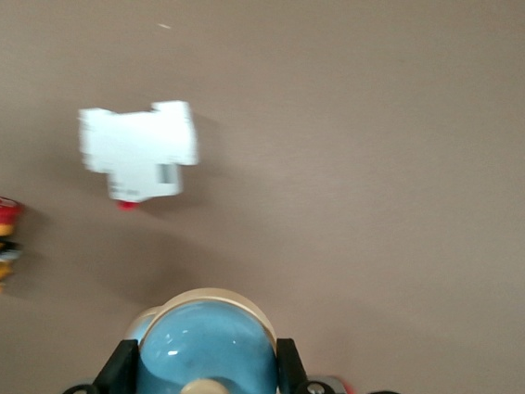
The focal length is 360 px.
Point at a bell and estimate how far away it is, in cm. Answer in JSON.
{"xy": [207, 371], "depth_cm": 12.8}
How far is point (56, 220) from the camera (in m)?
0.30
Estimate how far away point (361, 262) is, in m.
0.30
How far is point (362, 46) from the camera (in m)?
0.28
